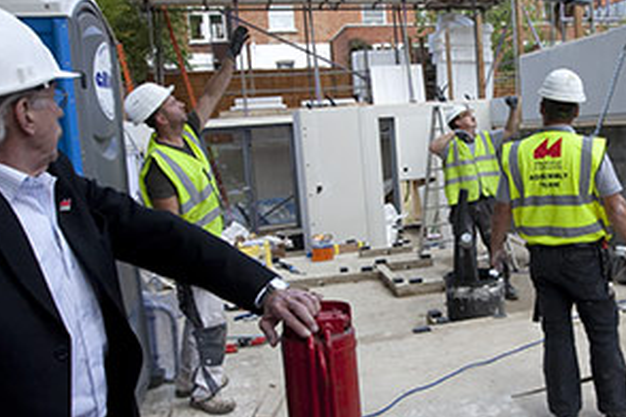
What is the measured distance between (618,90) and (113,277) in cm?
677

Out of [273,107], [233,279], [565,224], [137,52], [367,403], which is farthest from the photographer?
[137,52]

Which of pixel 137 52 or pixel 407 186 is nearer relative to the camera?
pixel 407 186

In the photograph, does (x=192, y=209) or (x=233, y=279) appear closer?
(x=233, y=279)

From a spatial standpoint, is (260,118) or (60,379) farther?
(260,118)

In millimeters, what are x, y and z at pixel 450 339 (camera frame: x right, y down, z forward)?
(1201, 1142, 5739)

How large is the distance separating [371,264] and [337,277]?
2.57 ft

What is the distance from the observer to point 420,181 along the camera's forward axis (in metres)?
11.8

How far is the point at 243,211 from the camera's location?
12086mm

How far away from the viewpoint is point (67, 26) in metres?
3.97

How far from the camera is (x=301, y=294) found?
1937 mm

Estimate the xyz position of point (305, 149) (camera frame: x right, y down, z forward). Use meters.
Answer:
(-0.02, -0.90, 10.93)

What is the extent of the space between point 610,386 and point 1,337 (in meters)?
3.18

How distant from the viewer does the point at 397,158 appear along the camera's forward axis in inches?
455

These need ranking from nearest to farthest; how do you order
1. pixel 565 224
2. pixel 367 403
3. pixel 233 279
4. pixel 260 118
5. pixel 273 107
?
pixel 233 279
pixel 565 224
pixel 367 403
pixel 260 118
pixel 273 107

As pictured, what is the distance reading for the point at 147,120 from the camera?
4890 millimetres

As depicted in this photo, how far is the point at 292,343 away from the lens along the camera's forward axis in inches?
73.5

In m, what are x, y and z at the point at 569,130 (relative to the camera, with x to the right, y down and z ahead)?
(1.49, -0.46, 3.71)

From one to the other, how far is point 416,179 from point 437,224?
932mm

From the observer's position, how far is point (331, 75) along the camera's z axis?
55.1 ft

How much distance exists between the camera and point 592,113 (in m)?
8.03

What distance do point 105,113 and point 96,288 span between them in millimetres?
2777

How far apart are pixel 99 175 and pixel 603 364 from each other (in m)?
3.14
